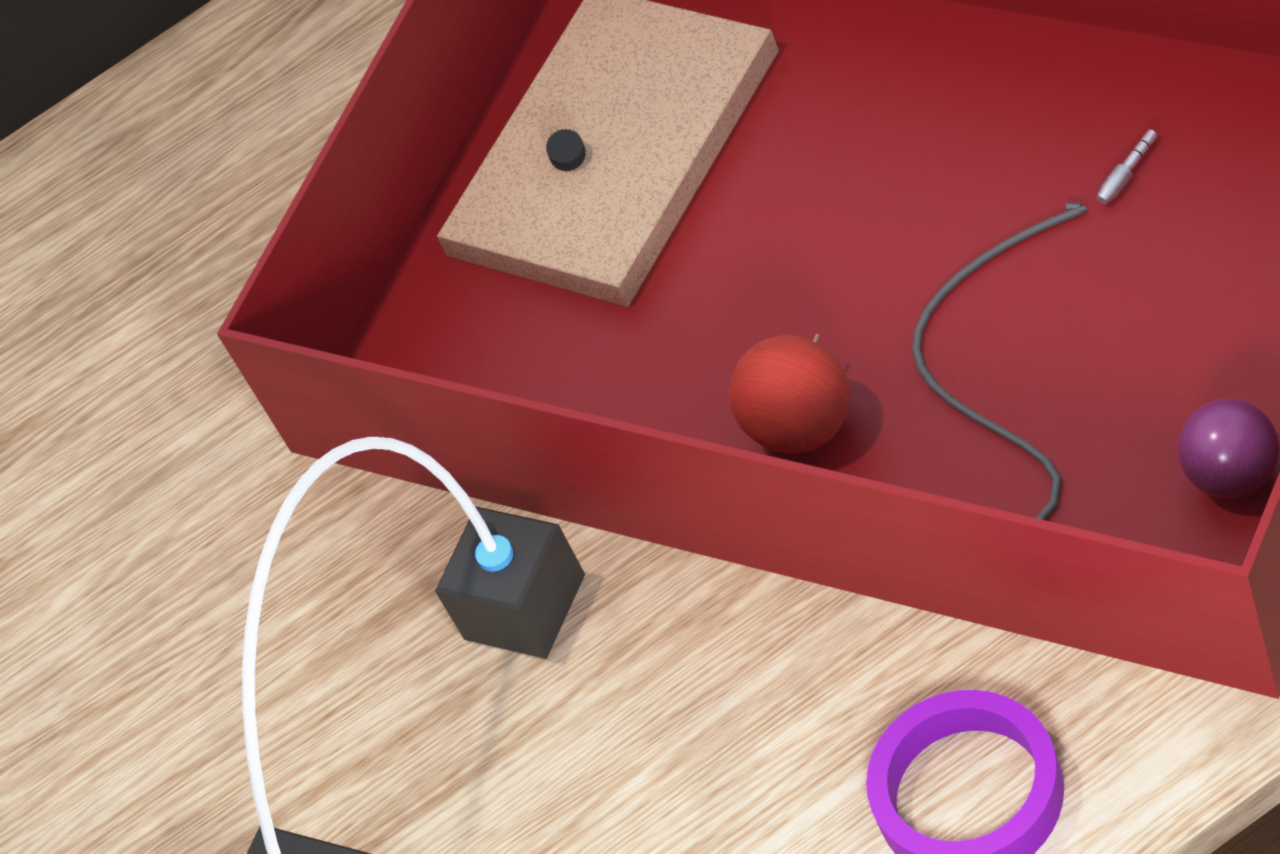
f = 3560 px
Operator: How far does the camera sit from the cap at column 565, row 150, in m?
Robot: Around 2.08 m.
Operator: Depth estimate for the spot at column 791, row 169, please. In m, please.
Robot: The camera is 2.08 m from the spot at column 791, row 169.
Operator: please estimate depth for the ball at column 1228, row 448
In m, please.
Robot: It's roughly 1.83 m from the lens.
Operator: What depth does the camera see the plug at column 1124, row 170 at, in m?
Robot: Around 2.00 m.
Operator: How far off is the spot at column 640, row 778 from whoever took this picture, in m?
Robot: The depth is 1.88 m.
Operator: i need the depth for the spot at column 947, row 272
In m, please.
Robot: 2.00 m.
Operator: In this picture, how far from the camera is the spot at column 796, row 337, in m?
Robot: 1.93 m.
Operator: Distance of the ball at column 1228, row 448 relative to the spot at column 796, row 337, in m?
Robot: 0.25 m or so.
